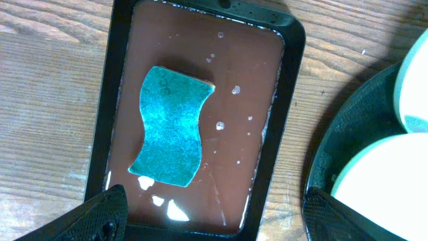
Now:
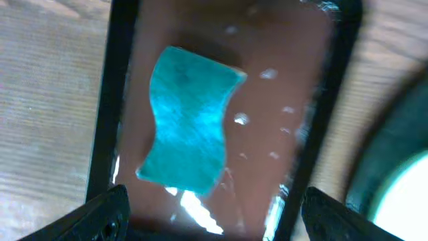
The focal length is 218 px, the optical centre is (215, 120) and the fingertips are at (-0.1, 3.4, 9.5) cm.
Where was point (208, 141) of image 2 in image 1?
[189, 141]
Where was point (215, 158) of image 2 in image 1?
[195, 156]
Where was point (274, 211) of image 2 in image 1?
[248, 201]
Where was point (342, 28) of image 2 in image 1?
[290, 50]
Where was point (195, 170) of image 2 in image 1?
[178, 166]
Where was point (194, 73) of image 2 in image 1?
[175, 87]
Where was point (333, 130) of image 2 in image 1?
[290, 130]
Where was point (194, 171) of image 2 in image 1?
[177, 166]
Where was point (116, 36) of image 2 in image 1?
[112, 57]
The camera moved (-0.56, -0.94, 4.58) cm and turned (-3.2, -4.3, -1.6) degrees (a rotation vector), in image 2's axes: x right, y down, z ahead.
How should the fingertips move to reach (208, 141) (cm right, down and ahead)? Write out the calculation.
Same point in image 1: (189, 141)
Lens distortion: small, but the point shifts too little to triangulate reliably
Depth ≈ 18.4 cm
Right of the camera = (x - centre x) × depth / focal length = (208 - 215) × 18.4 / 218 = -0.6 cm
Down from the camera = (y - centre y) × depth / focal length = (141 - 120) × 18.4 / 218 = 1.8 cm
From the fingertips = (right, down, depth) - fingertips = (-0.6, 1.8, 18.4) - (-0.1, 3.4, 9.5) = (-0.5, -1.6, 8.9) cm
Between the fingers? no
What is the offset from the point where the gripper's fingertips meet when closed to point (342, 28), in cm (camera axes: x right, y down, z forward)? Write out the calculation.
Same point in image 1: (290, 50)
Lens distortion: small
With the camera's turn undone = (290, 50) rotated by (3.2, 4.3, 1.6) degrees = (313, 36)
Parallax in x = 313 - 342 = -29 px
Pixels from centre = 313 - 215 = 98 px
Depth = (focal length × move right - pixels from centre × move ahead) / parallax = (218 × (-0.56) - 98 × 4.58) / (-29) = (-122.08 - 448.84) / (-29) = -570.92 / (-29) = 19.7 cm
Right of the camera ≈ 11.6 cm
Down from the camera ≈ -8.5 cm
From the fingertips = (right, down, depth) - fingertips = (11.6, -8.5, 19.7) - (-0.1, 3.4, 9.5) = (11.7, -11.9, 10.2) cm
Between the fingers? no
